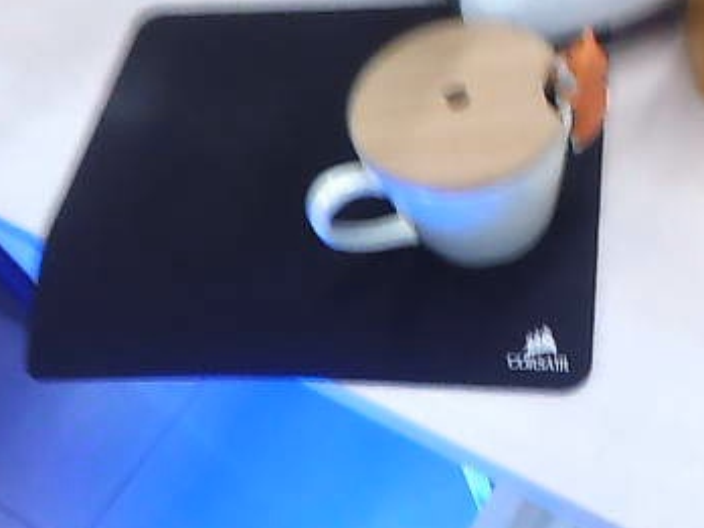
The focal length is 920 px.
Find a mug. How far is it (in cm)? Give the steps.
Pixel: (460, 138)
Edge pixels: (428, 247), (455, 20)
Apparent size = √((455 − 428)² + (247 − 20)²) = 229 px
Actual size ≈ 11.2 cm
Depth = focal length × actual size ÷ apparent size = 920 × 11.2 ÷ 229 = 45.0 cm
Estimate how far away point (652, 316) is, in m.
0.45
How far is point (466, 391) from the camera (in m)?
0.44
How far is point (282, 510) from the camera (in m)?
1.25
